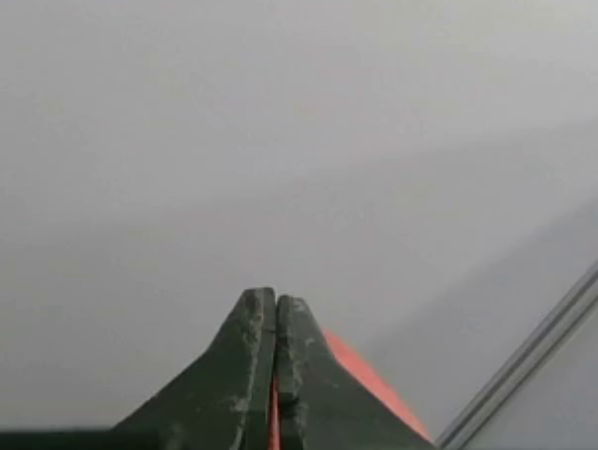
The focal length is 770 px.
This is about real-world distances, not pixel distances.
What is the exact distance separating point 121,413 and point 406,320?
356 mm

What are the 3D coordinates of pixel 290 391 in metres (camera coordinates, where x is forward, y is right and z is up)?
(0.100, -0.001, -0.022)

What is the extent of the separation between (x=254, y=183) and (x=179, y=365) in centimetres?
23.7

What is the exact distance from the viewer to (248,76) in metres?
0.682

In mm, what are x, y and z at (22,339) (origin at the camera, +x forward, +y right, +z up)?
(752, -271, -113)

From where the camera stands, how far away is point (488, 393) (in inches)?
43.08

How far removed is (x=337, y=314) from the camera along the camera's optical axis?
0.902 m

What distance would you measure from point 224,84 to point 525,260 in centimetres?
49.1

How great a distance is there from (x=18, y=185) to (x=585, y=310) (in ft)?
2.456

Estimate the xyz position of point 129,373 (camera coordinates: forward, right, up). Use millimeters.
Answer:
(831, -182, -160)

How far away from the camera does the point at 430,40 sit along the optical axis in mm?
737

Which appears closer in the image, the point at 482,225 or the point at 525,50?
the point at 525,50

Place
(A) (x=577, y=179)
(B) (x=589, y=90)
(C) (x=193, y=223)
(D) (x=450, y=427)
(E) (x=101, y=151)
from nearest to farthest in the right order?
(E) (x=101, y=151), (C) (x=193, y=223), (B) (x=589, y=90), (A) (x=577, y=179), (D) (x=450, y=427)

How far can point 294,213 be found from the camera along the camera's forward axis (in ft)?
2.597

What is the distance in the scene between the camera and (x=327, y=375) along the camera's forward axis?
10.4 cm

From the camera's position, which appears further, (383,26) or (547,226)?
(547,226)

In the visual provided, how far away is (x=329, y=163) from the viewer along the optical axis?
2.535 feet

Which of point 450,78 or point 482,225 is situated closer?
point 450,78

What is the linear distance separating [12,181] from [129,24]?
0.168 meters

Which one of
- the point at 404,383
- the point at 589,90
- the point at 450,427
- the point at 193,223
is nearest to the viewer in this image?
the point at 193,223

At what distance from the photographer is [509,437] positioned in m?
1.074

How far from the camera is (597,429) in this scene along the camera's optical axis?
989 mm

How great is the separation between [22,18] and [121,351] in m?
0.369
